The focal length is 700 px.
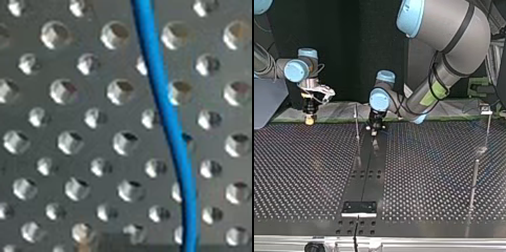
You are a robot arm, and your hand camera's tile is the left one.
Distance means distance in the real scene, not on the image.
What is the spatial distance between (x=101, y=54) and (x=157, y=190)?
55mm

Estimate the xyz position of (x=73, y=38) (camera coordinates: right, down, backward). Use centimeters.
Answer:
(-1.7, -2.8, -23.6)

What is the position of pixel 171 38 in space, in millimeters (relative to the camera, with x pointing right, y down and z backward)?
(15, -29, -233)

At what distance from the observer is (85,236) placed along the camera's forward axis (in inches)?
10.82

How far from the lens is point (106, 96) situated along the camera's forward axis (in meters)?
0.24

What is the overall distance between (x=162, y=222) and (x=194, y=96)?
0.05m

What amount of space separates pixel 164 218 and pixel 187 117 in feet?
0.14

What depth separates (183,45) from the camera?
0.23m

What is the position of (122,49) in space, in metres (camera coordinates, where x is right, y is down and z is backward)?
(-0.001, -0.025, -0.235)

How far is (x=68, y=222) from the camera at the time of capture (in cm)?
27.1

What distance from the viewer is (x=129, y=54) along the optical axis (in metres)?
0.23

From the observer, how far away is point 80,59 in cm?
23.9

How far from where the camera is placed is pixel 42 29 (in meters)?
0.24

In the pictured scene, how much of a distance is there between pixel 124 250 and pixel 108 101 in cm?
12.5

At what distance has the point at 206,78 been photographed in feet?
0.77

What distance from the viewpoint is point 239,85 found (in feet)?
0.78
